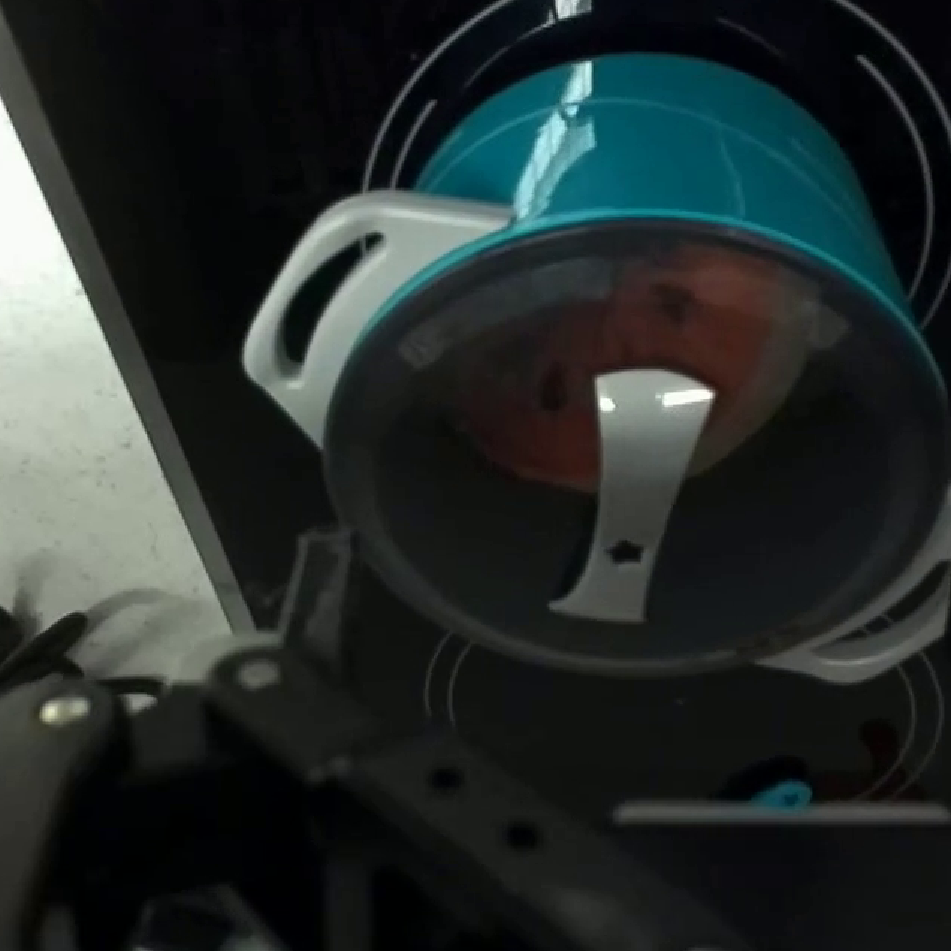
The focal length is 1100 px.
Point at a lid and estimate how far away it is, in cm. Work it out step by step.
Position in the image: (643, 438)
Edge pixels: (326, 454), (948, 438)
Apparent size = √((948 - 326)² + (454 - 438)²) = 622 px
Actual size ≈ 11.0 cm
Distance = focal length · actual size / apparent size = 1100 · 11.0 / 622 = 19.5 cm
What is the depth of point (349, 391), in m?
0.197
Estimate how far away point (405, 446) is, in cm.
20.4
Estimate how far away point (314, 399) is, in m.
0.207
